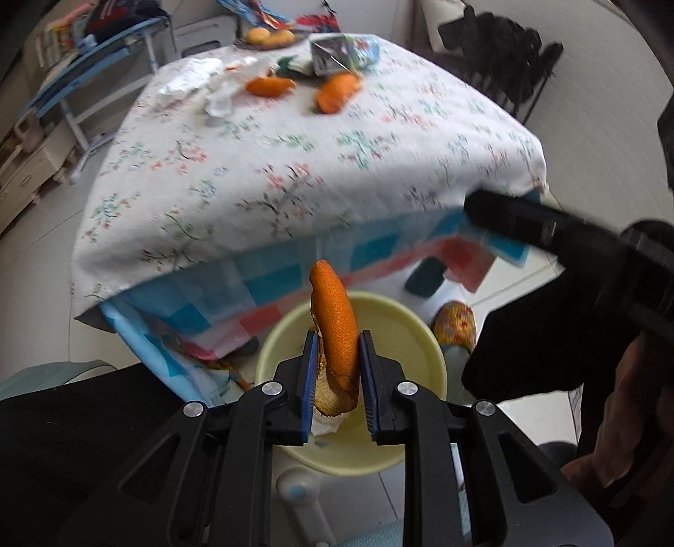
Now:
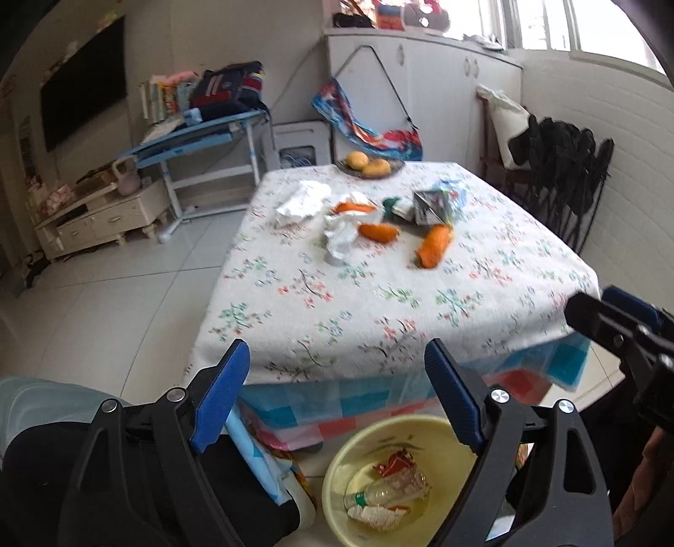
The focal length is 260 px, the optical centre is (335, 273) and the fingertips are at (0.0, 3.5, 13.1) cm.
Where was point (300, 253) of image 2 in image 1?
[179, 126]
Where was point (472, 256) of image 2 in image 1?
[385, 104]
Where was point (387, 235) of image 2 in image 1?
[279, 88]
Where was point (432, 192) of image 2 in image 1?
[334, 39]
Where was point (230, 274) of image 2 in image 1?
[105, 170]
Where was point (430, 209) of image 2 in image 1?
[331, 57]
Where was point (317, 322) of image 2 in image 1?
[187, 186]
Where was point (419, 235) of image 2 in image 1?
[320, 86]
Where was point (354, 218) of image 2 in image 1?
[238, 74]
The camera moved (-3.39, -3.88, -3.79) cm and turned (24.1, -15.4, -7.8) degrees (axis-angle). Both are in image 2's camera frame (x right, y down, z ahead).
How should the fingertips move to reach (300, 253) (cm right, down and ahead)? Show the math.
Same point in image 1: (179, 126)
Lens distortion: too large to triangulate
Estimated depth ≈ 29.9 cm
Right of the camera = (x - centre x) · depth / focal length = (300 - 335) · 29.9 / 260 = -4.0 cm
Down from the camera = (y - centre y) · depth / focal length = (253 - 273) · 29.9 / 260 = -2.3 cm
Offset = (right, down, depth) - fingertips = (-4.0, -2.3, 29.9) - (0.0, 3.5, 13.1) = (-4.0, -5.8, 16.8) cm
Would the fingertips close on that exact spot? no
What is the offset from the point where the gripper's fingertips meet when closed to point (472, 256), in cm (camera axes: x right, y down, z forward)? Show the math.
Same point in image 1: (385, 104)
Lens distortion: too large to triangulate
Estimated depth ≈ 27.6 cm
Right of the camera ≈ 16.1 cm
Down from the camera ≈ -1.9 cm
Offset = (right, down, depth) - fingertips = (16.1, -1.9, 27.6) - (0.0, 3.5, 13.1) = (16.1, -5.4, 14.5) cm
Would the fingertips close on that exact spot? no
